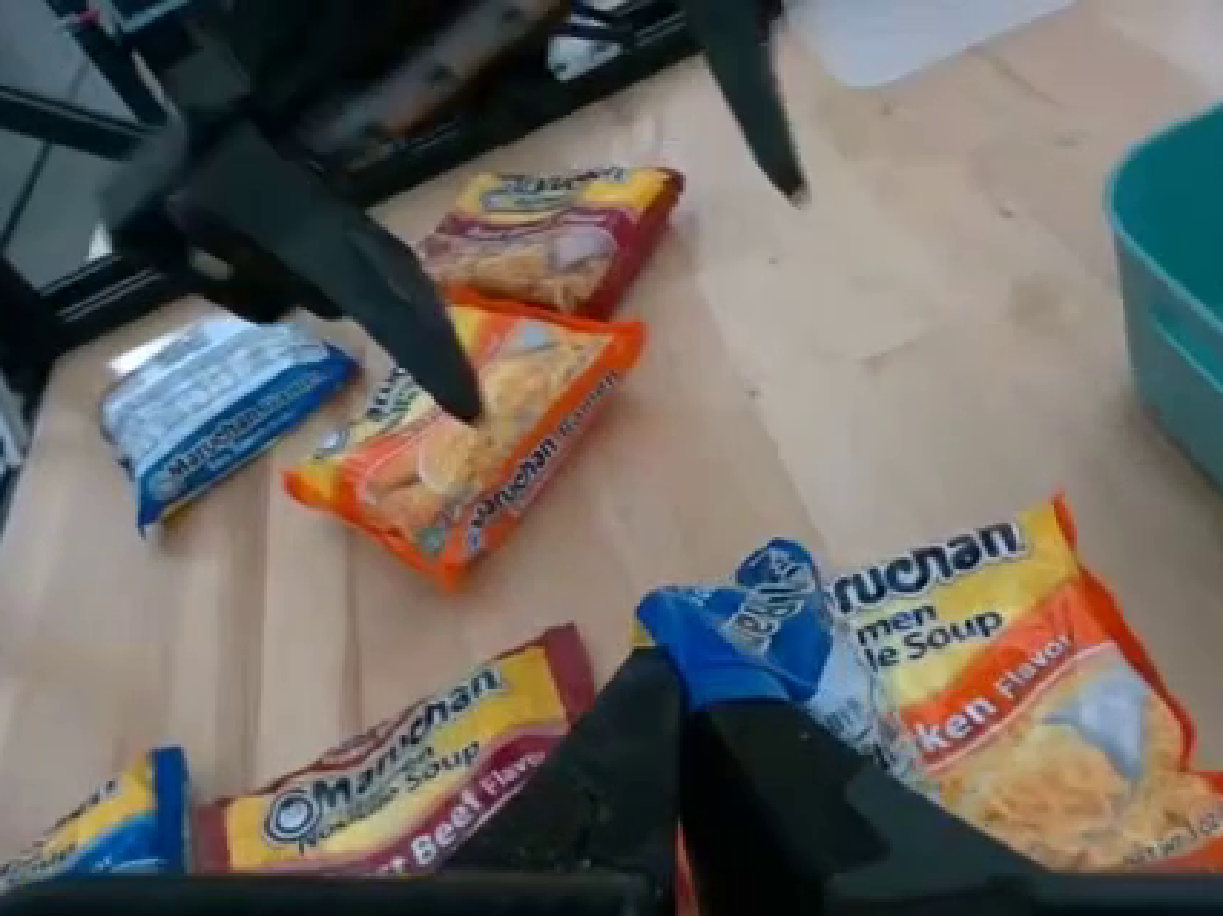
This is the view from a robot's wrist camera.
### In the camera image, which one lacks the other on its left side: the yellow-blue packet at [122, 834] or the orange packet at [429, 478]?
The yellow-blue packet.

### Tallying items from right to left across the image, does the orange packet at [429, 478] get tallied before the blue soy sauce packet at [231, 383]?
Yes.

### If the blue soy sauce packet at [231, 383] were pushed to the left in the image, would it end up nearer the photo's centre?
No.

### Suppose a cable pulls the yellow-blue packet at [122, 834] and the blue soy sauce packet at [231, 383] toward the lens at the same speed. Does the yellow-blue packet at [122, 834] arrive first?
Yes.

